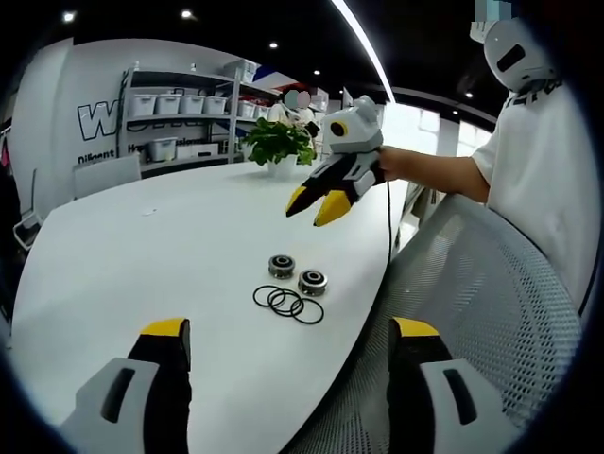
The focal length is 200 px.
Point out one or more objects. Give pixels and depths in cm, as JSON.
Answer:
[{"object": "potted plant", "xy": [275, 141], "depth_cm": 87.1}]

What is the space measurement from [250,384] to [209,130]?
3170 mm

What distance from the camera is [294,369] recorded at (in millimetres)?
164

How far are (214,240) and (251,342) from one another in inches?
9.70

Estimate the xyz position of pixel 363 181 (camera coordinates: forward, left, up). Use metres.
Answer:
(0.235, -0.076, 0.057)

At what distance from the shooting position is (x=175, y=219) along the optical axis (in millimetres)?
443

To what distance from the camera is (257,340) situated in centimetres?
19.3

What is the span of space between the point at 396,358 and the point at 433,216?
0.343 meters

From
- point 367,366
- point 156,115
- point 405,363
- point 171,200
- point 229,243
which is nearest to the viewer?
point 405,363

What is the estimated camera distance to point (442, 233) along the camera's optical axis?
263 mm

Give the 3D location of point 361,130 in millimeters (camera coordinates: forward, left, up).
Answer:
(233, -79, 128)

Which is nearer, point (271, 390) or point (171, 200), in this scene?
point (271, 390)

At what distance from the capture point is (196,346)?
0.166 metres

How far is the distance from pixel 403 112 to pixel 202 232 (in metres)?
6.046

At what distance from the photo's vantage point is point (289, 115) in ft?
5.744

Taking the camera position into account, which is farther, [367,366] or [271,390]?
[367,366]

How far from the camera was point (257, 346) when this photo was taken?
0.605ft

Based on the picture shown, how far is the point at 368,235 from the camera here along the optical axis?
18.88 inches
